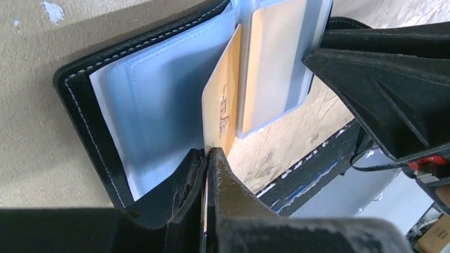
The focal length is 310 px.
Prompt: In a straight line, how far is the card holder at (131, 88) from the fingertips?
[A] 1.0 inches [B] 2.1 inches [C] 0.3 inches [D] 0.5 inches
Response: B

